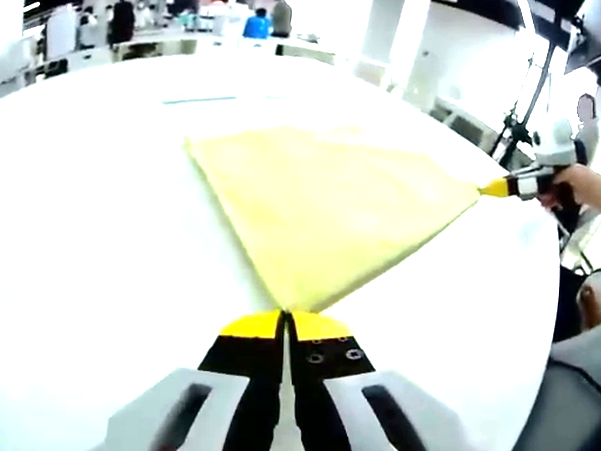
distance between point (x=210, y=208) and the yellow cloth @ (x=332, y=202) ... 10.3cm.
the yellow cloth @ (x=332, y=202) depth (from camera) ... 21.9cm.
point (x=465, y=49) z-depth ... 284.2cm.
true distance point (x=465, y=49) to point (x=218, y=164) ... 503.5cm.
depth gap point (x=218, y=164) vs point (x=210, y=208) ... 3.9cm.
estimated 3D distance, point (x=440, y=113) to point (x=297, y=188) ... 236.2cm.
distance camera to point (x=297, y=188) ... 22.2cm.
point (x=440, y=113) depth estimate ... 190.5cm.
